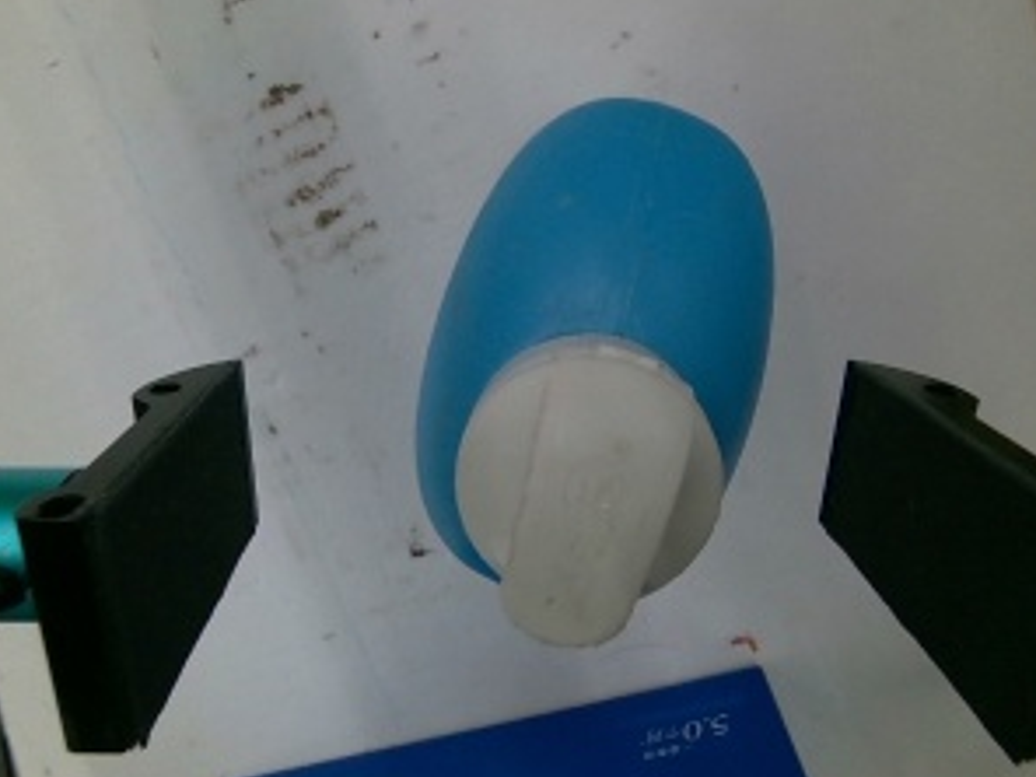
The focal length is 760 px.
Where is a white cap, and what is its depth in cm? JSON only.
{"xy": [589, 453], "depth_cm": 8.6}
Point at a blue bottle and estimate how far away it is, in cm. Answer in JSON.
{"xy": [603, 323], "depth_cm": 10.3}
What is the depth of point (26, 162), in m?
0.285
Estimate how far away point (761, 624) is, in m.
0.304
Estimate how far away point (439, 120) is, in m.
0.268
